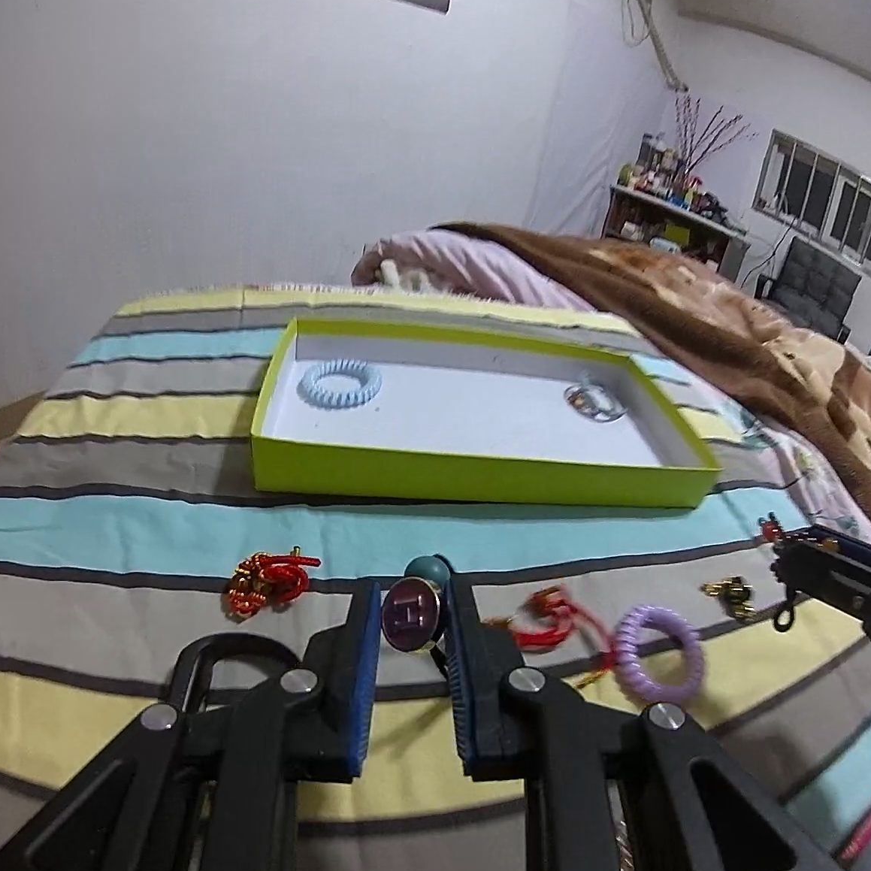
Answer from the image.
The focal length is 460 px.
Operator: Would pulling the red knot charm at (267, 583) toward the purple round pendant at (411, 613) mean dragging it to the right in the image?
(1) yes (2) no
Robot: (1) yes
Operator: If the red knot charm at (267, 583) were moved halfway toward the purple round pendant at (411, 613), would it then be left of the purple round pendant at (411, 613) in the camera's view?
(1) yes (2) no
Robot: (1) yes
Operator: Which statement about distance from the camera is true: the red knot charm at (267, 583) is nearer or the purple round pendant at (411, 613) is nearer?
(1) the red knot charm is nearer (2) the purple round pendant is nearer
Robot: (2) the purple round pendant is nearer
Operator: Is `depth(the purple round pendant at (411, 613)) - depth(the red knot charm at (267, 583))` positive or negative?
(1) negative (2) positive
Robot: (1) negative
